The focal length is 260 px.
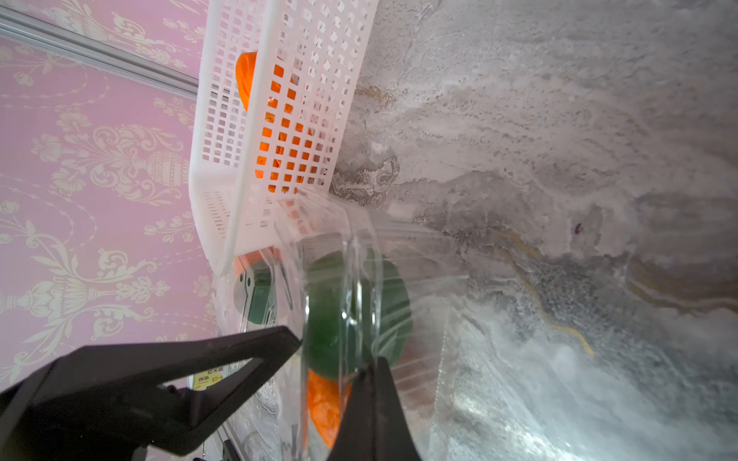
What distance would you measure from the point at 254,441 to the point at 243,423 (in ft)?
0.202

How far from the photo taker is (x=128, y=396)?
0.097 m

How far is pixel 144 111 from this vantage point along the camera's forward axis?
62.1 centimetres

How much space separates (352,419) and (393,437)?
12mm

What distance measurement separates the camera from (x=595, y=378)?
0.119 meters

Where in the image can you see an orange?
(324,403)

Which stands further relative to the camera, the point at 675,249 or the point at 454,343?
the point at 454,343

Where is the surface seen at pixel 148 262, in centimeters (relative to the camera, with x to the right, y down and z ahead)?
(-52.4, 8.2, 61.5)

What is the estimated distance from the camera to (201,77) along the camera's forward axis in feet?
1.159

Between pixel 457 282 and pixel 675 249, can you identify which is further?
pixel 457 282

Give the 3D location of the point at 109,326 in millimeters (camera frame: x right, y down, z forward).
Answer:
(-572, 207, 570)

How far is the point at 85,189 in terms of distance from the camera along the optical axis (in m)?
0.551

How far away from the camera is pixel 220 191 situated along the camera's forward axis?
38.4 cm

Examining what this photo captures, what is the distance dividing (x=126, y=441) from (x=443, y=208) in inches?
7.77

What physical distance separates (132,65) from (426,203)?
773 mm

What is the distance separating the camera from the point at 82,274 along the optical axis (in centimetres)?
54.5

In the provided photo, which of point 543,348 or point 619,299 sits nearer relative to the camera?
point 619,299

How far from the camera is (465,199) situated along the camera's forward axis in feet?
0.565

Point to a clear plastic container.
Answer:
(327,223)
